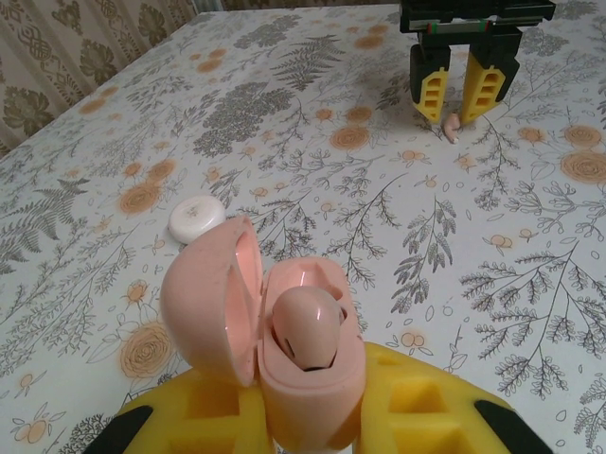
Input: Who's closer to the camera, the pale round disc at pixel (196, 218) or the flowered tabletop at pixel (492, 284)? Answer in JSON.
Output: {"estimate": "flowered tabletop"}
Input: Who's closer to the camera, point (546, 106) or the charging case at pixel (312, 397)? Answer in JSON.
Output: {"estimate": "charging case at pixel (312, 397)"}
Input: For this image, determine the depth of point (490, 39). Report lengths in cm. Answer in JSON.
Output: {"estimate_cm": 26.8}
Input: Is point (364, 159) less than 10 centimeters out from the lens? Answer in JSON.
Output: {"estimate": false}
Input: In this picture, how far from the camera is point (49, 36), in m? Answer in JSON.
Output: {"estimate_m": 0.526}
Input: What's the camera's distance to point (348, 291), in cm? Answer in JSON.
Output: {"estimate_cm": 8.6}
